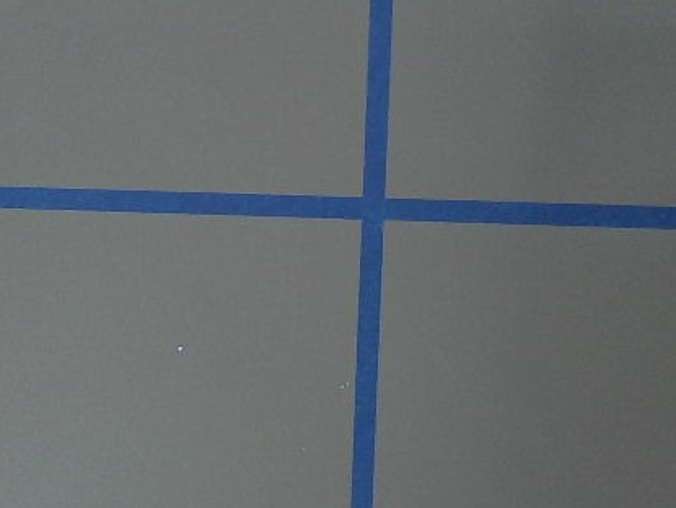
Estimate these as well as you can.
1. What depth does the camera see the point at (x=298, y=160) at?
The point at (x=298, y=160) lies at roughly 34.3 cm from the camera.
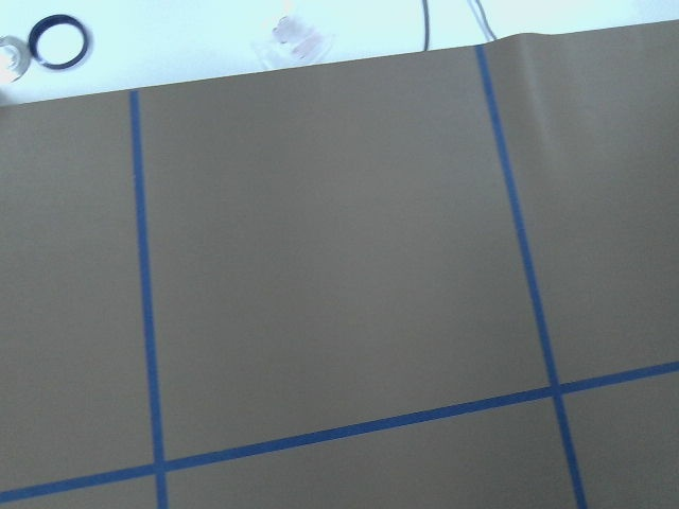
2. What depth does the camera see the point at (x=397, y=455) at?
The point at (x=397, y=455) lies at roughly 48.9 cm from the camera.
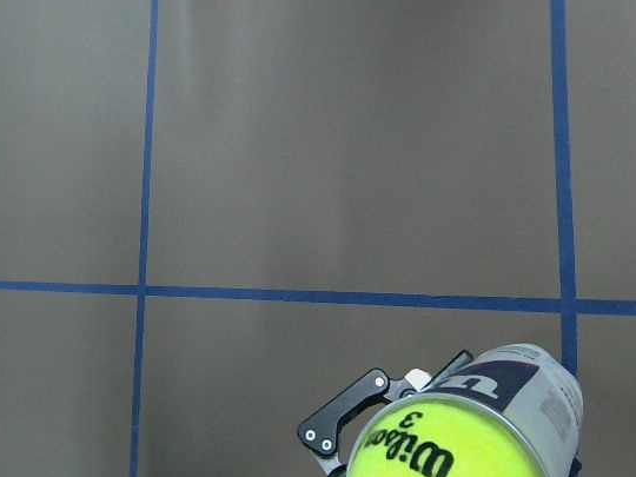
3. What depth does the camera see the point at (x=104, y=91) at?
The point at (x=104, y=91) lies at roughly 61.4 cm from the camera.
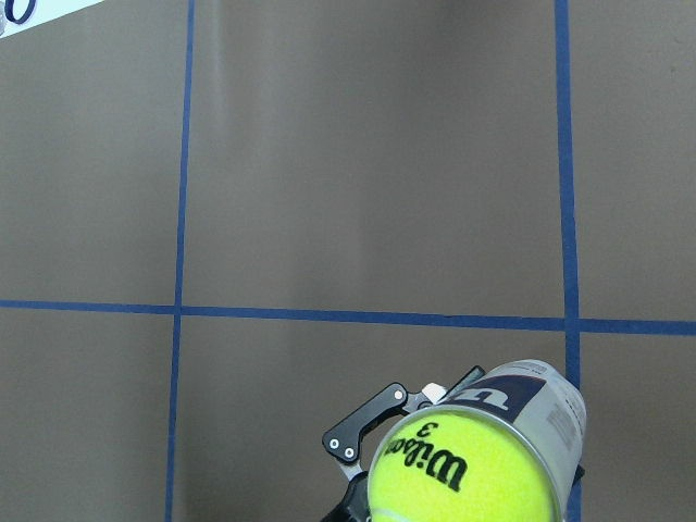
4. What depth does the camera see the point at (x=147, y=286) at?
The point at (x=147, y=286) lies at roughly 58.1 cm from the camera.
